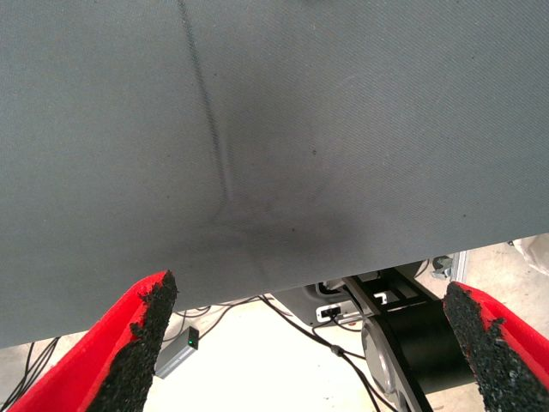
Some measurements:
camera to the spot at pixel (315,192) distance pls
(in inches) 6.7 inches, roughly.
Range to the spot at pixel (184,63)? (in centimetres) 13.6 centimetres, roughly.
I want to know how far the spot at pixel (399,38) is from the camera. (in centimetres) 14.4 centimetres from the camera.
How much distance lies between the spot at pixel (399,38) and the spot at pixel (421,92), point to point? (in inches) Roughly 1.1 inches.
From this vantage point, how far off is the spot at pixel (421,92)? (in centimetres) Estimated at 15.6 centimetres.
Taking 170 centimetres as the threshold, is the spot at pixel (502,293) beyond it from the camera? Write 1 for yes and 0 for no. 0
